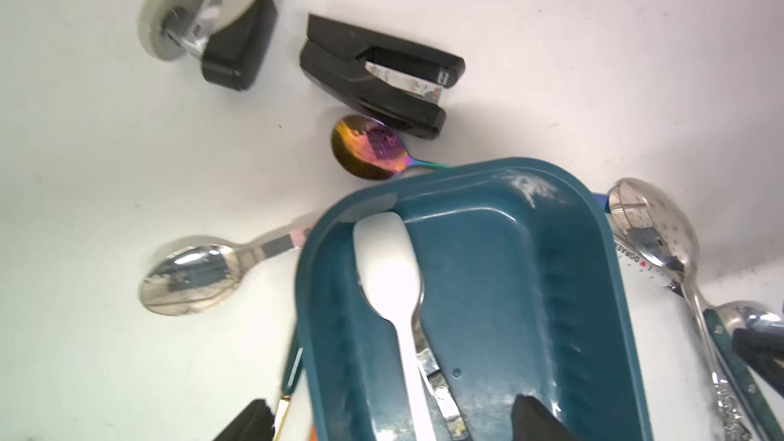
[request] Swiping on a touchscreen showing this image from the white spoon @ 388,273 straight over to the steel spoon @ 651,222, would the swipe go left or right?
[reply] right
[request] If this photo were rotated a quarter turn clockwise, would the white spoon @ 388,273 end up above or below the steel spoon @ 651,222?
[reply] above
